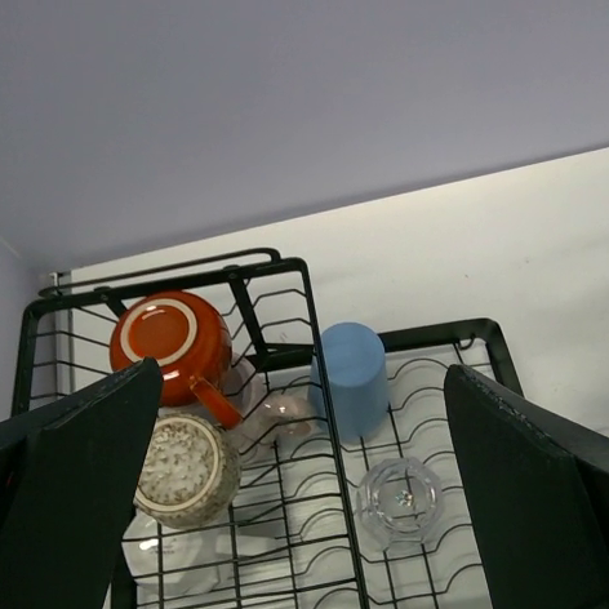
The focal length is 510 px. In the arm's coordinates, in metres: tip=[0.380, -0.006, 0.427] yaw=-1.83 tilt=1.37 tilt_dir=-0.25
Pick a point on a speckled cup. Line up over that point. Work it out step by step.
Speckled cup: at (189, 480)
Spot straight below the gripper: (331, 520)
Gap right in the image ≈ -0.083 m
Gap up in the image ≈ 0.000 m
Image right, in the arm's axes = (cos(yaw), sin(yaw)) = (cos(-1.83), sin(-1.83)) = (-0.256, -0.967)
Image up, in the arm's axes = (-sin(yaw), cos(yaw)) = (0.967, -0.256)
Move = gap right × image right + gap up × image up = -0.083 × (-0.256, -0.967) + 0.000 × (0.967, -0.256) = (0.021, 0.080) m
New position = tip + move = (0.380, -0.006) + (0.021, 0.080) = (0.401, 0.074) m
Length of the move = √(0.021² + 0.080²) = 0.083 m
Lined up before the move (within 0.02 m)? 0.083 ≥ 0.02, so no
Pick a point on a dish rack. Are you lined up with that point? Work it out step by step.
Dish rack: at (294, 497)
Spot straight below the gripper: (331, 520)
Gap right in the image ≈ -0.037 m
Gap up in the image ≈ 0.022 m
Image right, in the arm's axes = (cos(yaw), sin(yaw)) = (cos(-1.83), sin(-1.83)) = (-0.256, -0.967)
Image up, in the arm's axes = (-sin(yaw), cos(yaw)) = (0.967, -0.256)
Move = gap right × image right + gap up × image up = -0.037 × (-0.256, -0.967) + 0.022 × (0.967, -0.256) = (0.031, 0.030) m
New position = tip + move = (0.380, -0.006) + (0.031, 0.030) = (0.411, 0.024) m
Length of the move = √(0.031² + 0.030²) = 0.043 m
Lined up (within 0.02 m)? 0.043 ≥ 0.02, so no
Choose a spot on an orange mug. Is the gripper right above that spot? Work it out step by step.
Orange mug: at (174, 328)
Spot straight below the gripper: (331, 520)
Gap right in the image ≈ -0.098 m
Gap up in the image ≈ 0.093 m
Image right, in the arm's axes = (cos(yaw), sin(yaw)) = (cos(-1.83), sin(-1.83)) = (-0.256, -0.967)
Image up, in the arm's axes = (-sin(yaw), cos(yaw)) = (0.967, -0.256)
Move = gap right × image right + gap up × image up = -0.098 × (-0.256, -0.967) + 0.093 × (0.967, -0.256) = (0.115, 0.071) m
New position = tip + move = (0.380, -0.006) + (0.115, 0.071) = (0.495, 0.065) m
Length of the move = √(0.115² + 0.071²) = 0.135 m
Lined up (within 0.02 m)? 0.135 ≥ 0.02, so no
